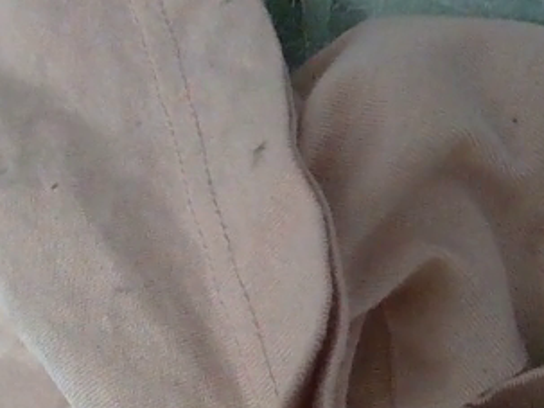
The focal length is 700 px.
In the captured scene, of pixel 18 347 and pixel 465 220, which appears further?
pixel 18 347

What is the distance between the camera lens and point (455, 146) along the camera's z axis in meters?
0.128

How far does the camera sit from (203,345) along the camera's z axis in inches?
4.65

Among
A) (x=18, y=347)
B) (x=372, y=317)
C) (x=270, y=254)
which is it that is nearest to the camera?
(x=270, y=254)

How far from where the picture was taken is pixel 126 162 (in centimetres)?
13.3

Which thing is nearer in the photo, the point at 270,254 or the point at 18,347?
the point at 270,254

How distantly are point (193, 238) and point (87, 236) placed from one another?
2.1 cm

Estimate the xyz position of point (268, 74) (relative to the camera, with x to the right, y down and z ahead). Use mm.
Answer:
(-1, -23, 130)

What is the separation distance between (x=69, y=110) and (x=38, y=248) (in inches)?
1.10

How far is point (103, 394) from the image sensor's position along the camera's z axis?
119 mm

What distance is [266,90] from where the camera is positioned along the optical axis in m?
0.128

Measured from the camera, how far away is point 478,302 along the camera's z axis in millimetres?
129

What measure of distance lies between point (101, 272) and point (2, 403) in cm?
13.8

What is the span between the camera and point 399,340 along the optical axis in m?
0.139

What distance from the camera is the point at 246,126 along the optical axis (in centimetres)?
12.6

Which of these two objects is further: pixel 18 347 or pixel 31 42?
pixel 18 347

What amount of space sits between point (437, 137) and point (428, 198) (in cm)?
1.1

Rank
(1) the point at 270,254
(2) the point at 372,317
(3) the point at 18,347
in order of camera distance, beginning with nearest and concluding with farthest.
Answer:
(1) the point at 270,254 → (2) the point at 372,317 → (3) the point at 18,347

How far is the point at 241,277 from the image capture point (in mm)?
118

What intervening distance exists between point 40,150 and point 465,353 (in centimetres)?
9.1

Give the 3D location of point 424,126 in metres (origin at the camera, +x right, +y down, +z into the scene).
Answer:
(0.028, -0.014, 0.129)

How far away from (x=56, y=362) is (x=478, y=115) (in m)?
0.089

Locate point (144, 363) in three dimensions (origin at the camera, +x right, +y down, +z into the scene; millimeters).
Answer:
(-22, 27, 119)
